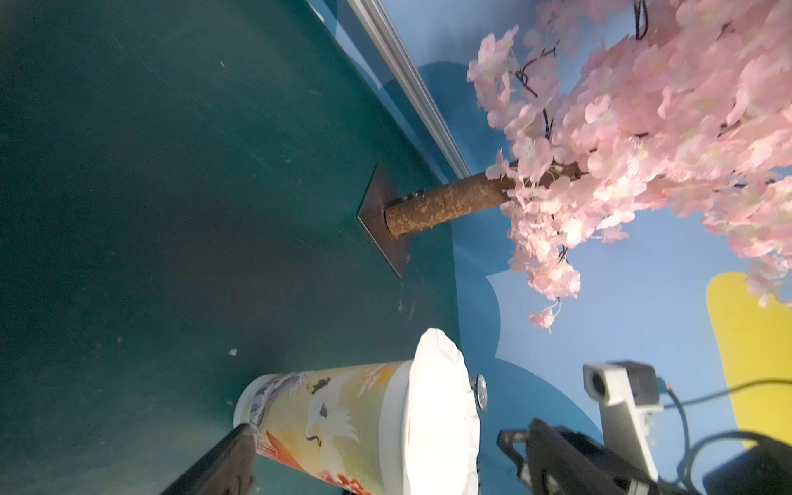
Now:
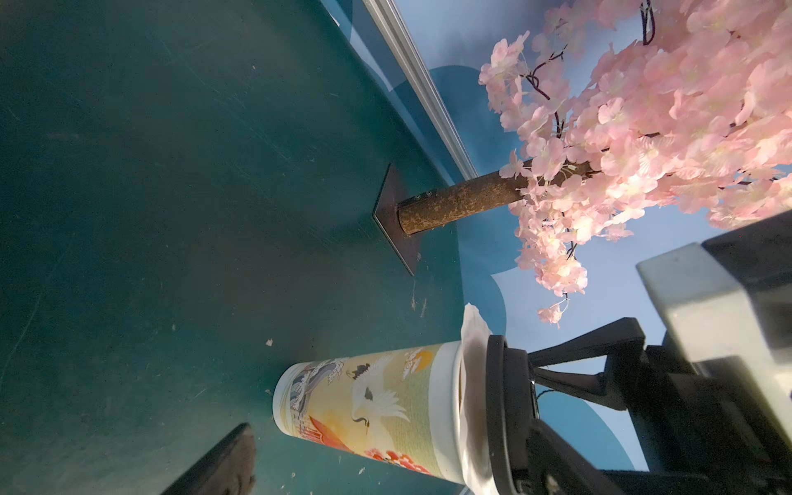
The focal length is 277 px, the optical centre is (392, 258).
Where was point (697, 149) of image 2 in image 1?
[687, 151]
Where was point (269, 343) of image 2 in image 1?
[232, 352]
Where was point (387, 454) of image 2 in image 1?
[339, 478]
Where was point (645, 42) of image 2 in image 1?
[638, 37]
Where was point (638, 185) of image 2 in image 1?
[627, 188]
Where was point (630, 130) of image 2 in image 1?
[618, 130]
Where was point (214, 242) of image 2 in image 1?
[170, 247]
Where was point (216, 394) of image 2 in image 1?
[169, 408]
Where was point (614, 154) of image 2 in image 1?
[601, 155]
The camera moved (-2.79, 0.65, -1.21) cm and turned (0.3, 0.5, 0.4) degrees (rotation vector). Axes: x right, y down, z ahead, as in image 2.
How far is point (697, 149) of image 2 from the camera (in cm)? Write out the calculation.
Match in image 1: (687, 151)
Lens distortion: small
With the camera's turn undone = (687, 151) rotated by (-0.3, -0.5, -0.4) degrees = (681, 152)
Disparity in x = 681 - 697 = -16 px
Pixels from centre = 681 - 392 = 289 px
Depth = (focal length * move right - pixels from centre * move ahead) / disparity = (277 * (-2.79) - 289 * (-1.21)) / (-16) = (-772.83 - (-349.69)) / (-16) = -423.14 / (-16) = 26.4 cm
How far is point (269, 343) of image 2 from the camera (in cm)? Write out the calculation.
Match in image 1: (232, 352)
Lens distortion: small
With the camera's turn undone = (232, 352) rotated by (-0.3, -0.5, -0.4) degrees = (229, 355)
Disparity in x = 229 - 269 = -40 px
Pixels from centre = 229 - 392 = -163 px
Depth = (focal length * move right - pixels from centre * move ahead) / disparity = (277 * (-2.79) - (-163) * (-1.21)) / (-40) = (-772.83 - 197.23) / (-40) = -970.06 / (-40) = 24.3 cm
